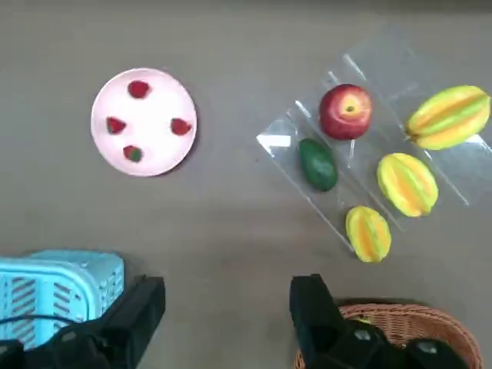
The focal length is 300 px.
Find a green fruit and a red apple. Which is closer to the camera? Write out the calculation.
Green fruit: pixel (318, 164), depth: about 49.4 cm
Red apple: pixel (346, 111), depth: about 41.4 cm
Compare the depths: 41.4 < 49.4
Closer to the camera: red apple
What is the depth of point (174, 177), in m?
0.58
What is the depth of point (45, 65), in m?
0.57
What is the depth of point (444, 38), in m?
0.55
